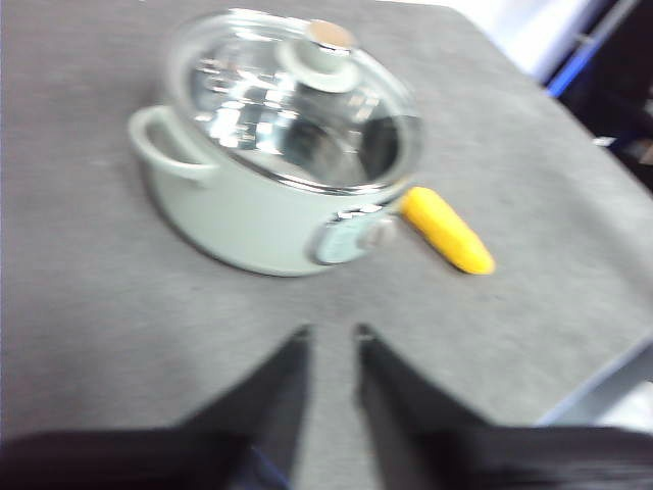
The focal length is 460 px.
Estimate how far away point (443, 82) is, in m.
0.83
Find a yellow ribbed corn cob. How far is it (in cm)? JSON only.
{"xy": [427, 211], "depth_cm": 54.7}
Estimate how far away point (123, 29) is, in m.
0.60
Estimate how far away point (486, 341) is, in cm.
49.8
